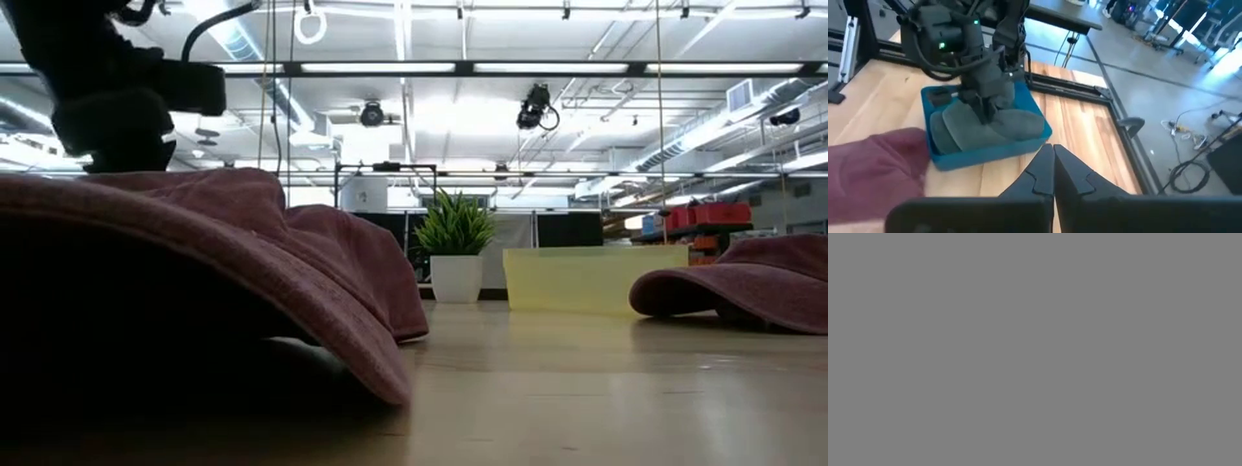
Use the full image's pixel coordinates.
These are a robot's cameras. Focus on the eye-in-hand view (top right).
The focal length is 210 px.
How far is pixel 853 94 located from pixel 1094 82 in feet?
2.388

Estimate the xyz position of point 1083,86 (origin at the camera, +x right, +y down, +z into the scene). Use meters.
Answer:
(0.177, -0.111, 0.740)

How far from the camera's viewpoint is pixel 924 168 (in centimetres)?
35.9

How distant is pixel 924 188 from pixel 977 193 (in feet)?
0.316

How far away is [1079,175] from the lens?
0.236 ft

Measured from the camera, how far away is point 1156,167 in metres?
1.848

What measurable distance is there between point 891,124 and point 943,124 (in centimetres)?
14.2

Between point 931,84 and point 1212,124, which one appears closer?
point 931,84

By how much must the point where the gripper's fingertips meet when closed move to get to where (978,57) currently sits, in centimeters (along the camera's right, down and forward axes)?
(-10.0, -11.8, 23.6)

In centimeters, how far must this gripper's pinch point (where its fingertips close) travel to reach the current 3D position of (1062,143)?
44.8

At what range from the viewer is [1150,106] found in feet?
8.425

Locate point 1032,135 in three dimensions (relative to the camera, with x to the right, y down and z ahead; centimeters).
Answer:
(-0.1, 3.7, 44.0)

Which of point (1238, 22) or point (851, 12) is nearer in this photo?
point (851, 12)

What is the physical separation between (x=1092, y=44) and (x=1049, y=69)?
294.2 cm

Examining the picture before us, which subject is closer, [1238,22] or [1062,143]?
[1062,143]

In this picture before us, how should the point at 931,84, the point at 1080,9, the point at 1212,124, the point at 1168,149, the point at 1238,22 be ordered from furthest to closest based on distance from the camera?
1. the point at 1238,22
2. the point at 1212,124
3. the point at 1168,149
4. the point at 1080,9
5. the point at 931,84

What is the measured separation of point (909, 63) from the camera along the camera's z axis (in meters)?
0.583

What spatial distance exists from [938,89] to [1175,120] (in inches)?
111.80

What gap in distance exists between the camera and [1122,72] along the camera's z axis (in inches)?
117.64

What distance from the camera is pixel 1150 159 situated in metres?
1.894

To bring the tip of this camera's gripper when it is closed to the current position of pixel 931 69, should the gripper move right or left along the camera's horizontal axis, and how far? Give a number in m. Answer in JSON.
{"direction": "left", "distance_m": 0.155}

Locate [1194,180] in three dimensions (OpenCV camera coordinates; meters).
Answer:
(1.408, 0.550, 1.807)

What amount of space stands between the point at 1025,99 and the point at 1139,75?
3.072m

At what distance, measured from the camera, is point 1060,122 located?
23.74 inches

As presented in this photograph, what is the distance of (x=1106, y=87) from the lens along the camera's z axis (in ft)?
2.605

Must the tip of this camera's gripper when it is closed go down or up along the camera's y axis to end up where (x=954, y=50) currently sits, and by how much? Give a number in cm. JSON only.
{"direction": "up", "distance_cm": 12.1}

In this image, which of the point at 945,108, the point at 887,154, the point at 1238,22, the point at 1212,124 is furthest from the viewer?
the point at 1238,22
